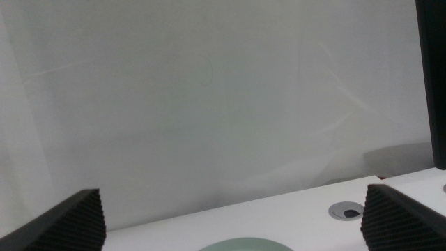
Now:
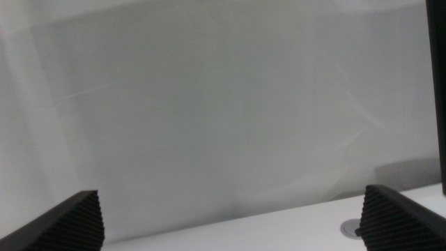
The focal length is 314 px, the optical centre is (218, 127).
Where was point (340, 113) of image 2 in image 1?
[326, 94]
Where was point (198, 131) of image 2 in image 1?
[178, 112]
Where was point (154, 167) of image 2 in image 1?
[131, 151]
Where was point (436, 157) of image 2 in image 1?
[426, 141]
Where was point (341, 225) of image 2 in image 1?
[330, 208]
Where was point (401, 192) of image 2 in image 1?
[392, 177]
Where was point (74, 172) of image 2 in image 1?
[44, 157]
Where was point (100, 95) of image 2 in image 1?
[71, 72]
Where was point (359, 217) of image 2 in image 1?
[349, 200]
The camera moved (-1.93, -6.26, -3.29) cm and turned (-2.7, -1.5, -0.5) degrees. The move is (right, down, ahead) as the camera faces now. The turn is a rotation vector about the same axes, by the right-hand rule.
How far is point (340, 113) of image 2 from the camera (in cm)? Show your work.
In image 1: (326, 94)
Lens distortion: small
Without the rotation = (326, 94) rotated by (2.7, 1.5, 0.5) degrees = (336, 80)
Shift in y = 80 - 113 = -33 px
Pixels from centre = 80 - 127 = -47 px
Depth = (focal length * move down - pixels from centre * move ahead) / shift = (314 * (-6.26) - (-47) * (-3.29)) / (-33) = (-1965.64 - 154.63) / (-33) = -2120.27 / (-33) = 64.3 cm
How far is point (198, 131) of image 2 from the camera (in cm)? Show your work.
In image 1: (178, 112)
Lens distortion: small
Without the rotation = (178, 112) rotated by (2.7, 1.5, 0.5) degrees = (186, 97)
Shift in y = 97 - 131 = -34 px
Pixels from centre = 97 - 127 = -30 px
Depth = (focal length * move down - pixels from centre * move ahead) / shift = (314 * (-6.26) - (-30) * (-3.29)) / (-34) = (-1965.64 - 98.7) / (-34) = -2064.34 / (-34) = 60.7 cm
